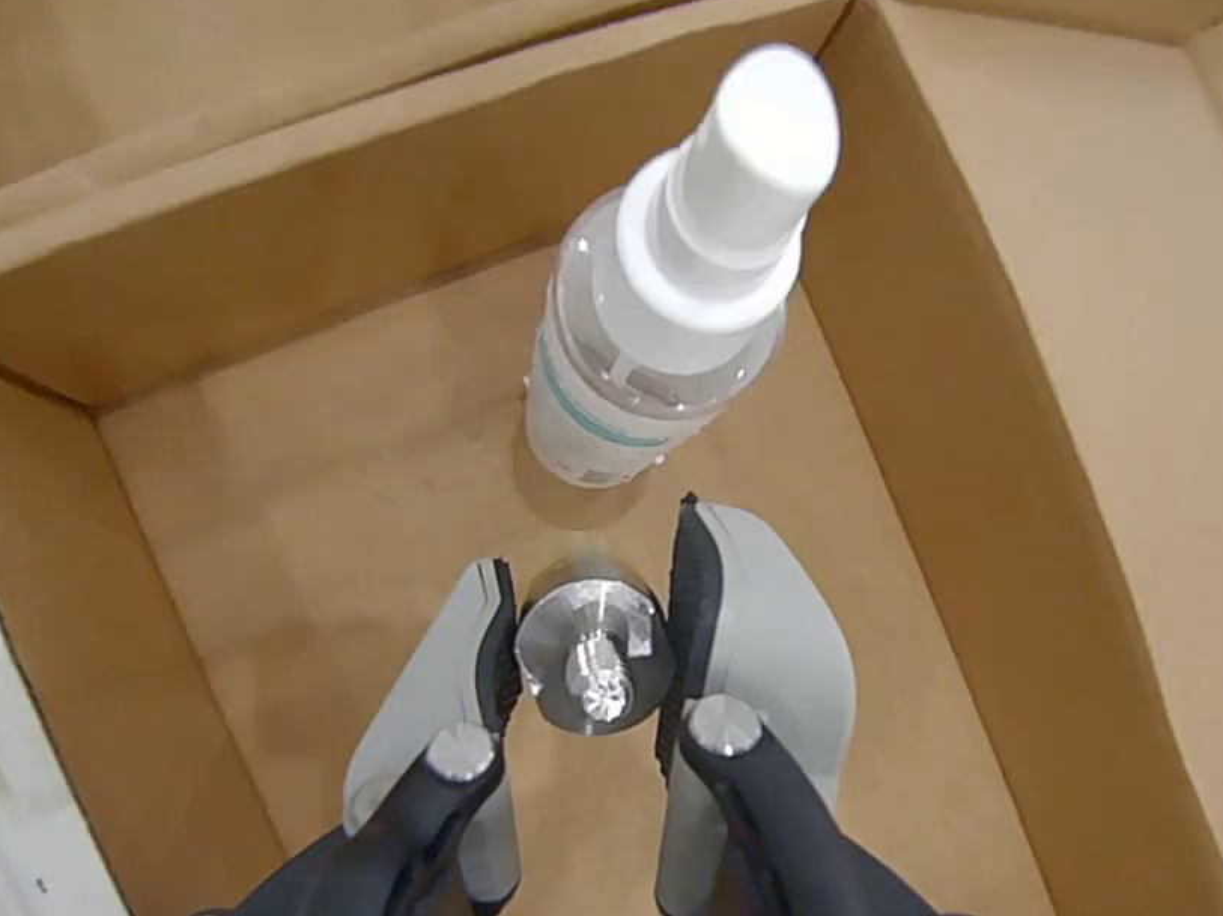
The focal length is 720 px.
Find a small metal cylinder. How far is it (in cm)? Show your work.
Location: (593, 656)
Edge pixels: (517, 663), (663, 626)
Size in the image = sqrt((663 - 517)^2 + (663 - 626)^2) = 151 px
Physical size ≈ 2.3 cm
Distance from the camera = focal length * physical size / size in the image = 720 * 2.3 / 151 = 11.0 cm
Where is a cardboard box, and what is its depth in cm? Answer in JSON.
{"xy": [1121, 441], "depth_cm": 17.0}
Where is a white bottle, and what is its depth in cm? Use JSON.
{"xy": [674, 280], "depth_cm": 9.4}
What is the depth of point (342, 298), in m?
0.19
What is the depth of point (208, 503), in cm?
19.4
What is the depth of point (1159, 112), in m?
0.23
